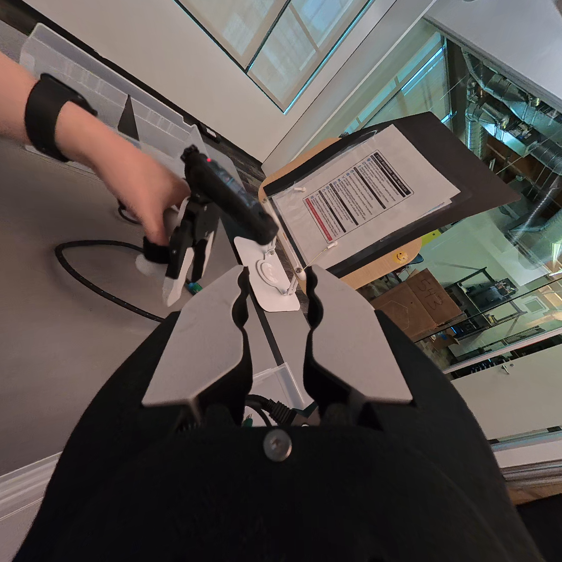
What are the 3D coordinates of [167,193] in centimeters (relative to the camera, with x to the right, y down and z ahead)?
(-12.8, -10.0, 26.8)

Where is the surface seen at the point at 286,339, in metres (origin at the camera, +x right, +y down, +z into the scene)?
(0.013, 0.135, 0.542)

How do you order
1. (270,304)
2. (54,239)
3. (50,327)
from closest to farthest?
1. (50,327)
2. (54,239)
3. (270,304)

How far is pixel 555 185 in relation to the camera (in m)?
3.366

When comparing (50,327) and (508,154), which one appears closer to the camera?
(50,327)

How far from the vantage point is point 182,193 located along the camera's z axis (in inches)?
11.06

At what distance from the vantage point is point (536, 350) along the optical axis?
3384mm

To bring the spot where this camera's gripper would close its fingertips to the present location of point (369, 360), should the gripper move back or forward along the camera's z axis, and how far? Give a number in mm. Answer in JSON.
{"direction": "back", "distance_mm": 72}

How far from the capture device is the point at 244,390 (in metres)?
0.078

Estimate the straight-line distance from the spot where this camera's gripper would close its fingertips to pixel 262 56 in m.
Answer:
3.456

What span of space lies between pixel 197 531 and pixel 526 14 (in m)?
3.702

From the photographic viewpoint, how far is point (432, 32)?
8.585 feet

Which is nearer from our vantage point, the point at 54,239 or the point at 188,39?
the point at 54,239

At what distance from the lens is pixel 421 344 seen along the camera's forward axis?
435.2 cm

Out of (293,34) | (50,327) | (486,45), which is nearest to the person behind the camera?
(50,327)

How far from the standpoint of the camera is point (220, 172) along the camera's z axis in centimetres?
25.1

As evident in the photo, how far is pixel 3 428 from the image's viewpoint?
20.3 cm

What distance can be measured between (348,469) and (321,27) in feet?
12.475

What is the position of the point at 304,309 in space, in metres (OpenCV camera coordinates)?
(0.081, 0.098, 0.821)

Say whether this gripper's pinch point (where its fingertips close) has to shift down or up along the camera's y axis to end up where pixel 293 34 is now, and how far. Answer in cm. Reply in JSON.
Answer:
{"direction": "up", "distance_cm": 263.0}

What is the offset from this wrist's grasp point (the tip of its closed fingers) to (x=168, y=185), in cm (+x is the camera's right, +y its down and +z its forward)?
(-12.6, -10.1, 12.2)

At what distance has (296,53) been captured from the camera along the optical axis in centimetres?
268.4

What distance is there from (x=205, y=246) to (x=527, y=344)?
3.970 metres

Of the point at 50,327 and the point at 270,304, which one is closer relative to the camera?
the point at 50,327

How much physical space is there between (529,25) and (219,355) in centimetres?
360.4

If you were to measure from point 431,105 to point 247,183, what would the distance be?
374.6cm

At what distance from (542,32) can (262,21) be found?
7.981 feet
